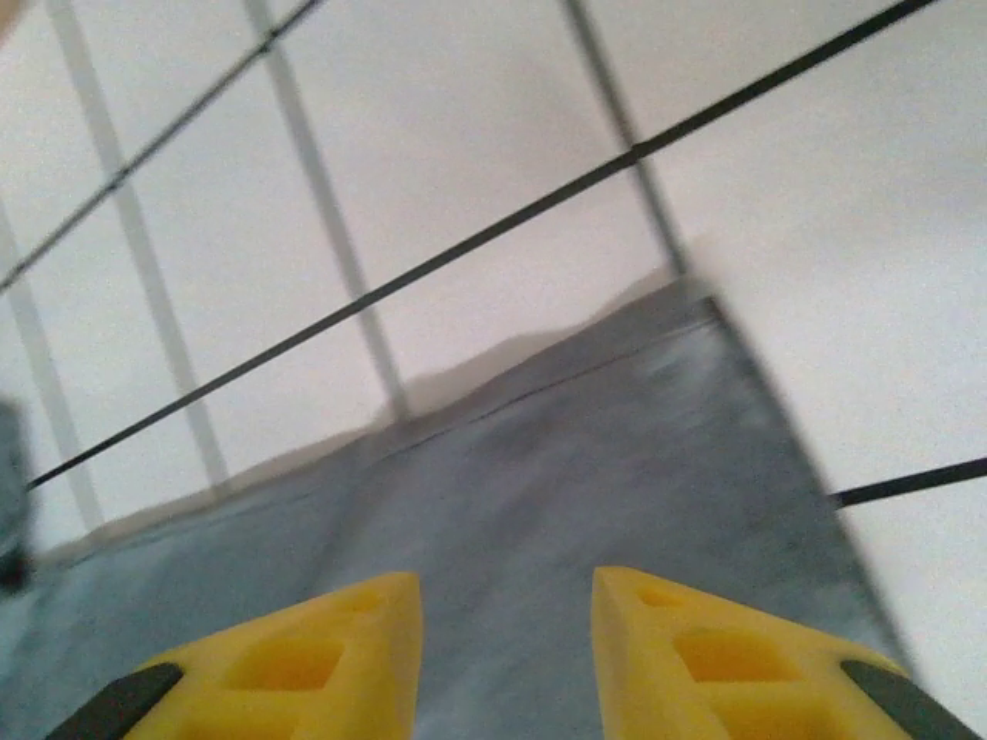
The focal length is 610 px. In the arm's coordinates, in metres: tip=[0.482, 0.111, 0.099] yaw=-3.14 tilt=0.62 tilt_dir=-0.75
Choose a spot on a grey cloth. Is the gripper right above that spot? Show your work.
Grey cloth: at (585, 494)
Going straight down, the gripper lands at: (646, 483)
Offset right in the image: about -0.017 m
Offset up in the image: about -0.005 m
Image right, in the arm's axes = (cos(yaw), sin(yaw)) = (cos(-3.14), sin(-3.14)) = (-1.000, -0.002)
Image up, in the arm's axes = (-sin(yaw), cos(yaw)) = (0.002, -1.000)
Move = offset right * image right + offset up * image up = -0.017 * (-1.000, -0.002) + (-0.005) * (0.002, -1.000) = (0.017, 0.005) m
New position = tip + move = (0.482, 0.111) + (0.017, 0.005) = (0.499, 0.116) m
Distance to move = sqrt(0.017^2 + 0.005^2) = 0.018 m
Lined up (within 0.02 m)? 0.018 < 0.02, so yes
